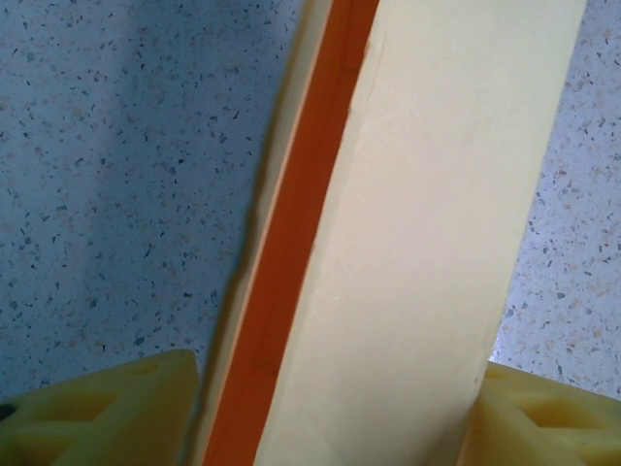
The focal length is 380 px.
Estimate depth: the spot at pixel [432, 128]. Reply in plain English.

I'd say 0.061 m.

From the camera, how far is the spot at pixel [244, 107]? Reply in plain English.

Close to 0.170 m.

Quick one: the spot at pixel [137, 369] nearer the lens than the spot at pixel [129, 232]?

yes

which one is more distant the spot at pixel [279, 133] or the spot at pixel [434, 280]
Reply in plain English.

The spot at pixel [279, 133] is further away.

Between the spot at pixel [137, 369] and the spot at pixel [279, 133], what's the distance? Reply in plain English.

Somewhere around 0.120 m.

